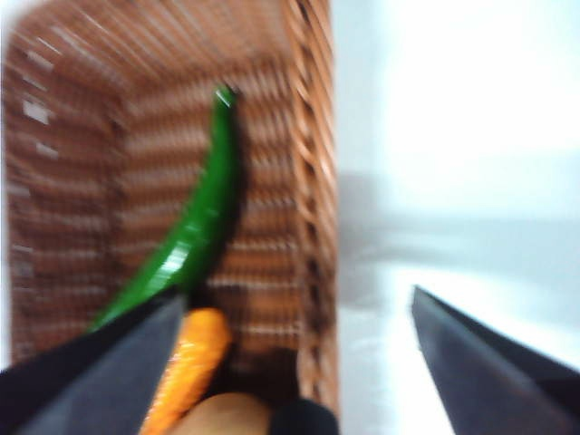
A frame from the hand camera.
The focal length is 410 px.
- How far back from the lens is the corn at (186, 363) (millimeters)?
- 175 mm
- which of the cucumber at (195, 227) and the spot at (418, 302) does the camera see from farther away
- The cucumber at (195, 227)
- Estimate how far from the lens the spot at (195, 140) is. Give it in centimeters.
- 22.7 cm
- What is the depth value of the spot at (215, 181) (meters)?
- 0.194 m
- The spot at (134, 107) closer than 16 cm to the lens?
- Nope
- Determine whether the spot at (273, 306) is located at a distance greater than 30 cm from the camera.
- Nope
